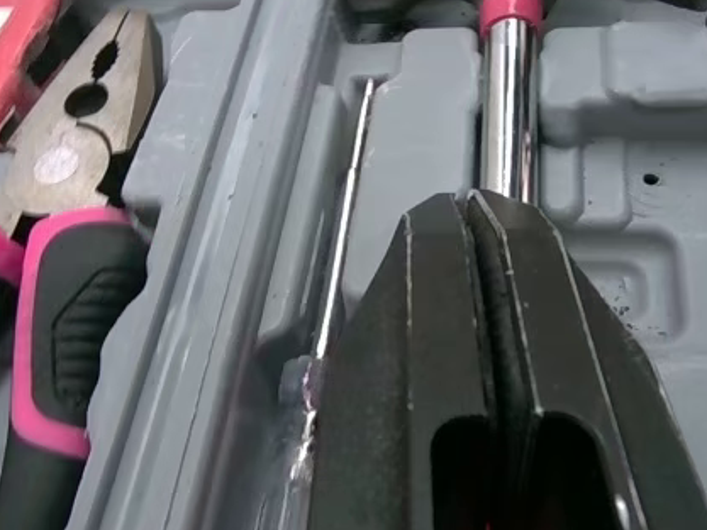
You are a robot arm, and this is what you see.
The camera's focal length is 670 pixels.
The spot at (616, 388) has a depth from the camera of 2.4 in.
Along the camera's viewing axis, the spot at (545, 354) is 2.5 in out.
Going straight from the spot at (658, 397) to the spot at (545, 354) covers 0.5 in.
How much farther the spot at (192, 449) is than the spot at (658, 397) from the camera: 1.4 in.
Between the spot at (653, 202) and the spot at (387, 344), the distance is 2.6 in.
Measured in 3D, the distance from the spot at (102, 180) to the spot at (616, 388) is 4.2 in.
